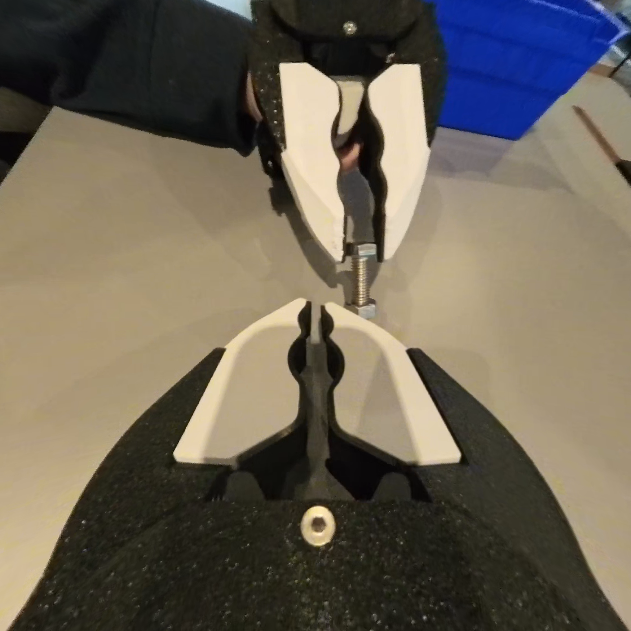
<question>Does the bin at (511, 54) lie farther from the camera than the surface at (45, 176)? Yes or no?</question>
<answer>yes</answer>
<question>Depth estimate for the surface at (325, 38), please. [centimetres]</question>
<answer>13.8 cm</answer>
<question>In this image, which is closer: the surface at (559, 210) or the surface at (361, 48)?</question>
<answer>the surface at (361, 48)</answer>
<question>Give an estimate of the distance between the surface at (45, 176) and the surface at (350, 225). [centimetres]</question>
<answer>19.8 cm</answer>
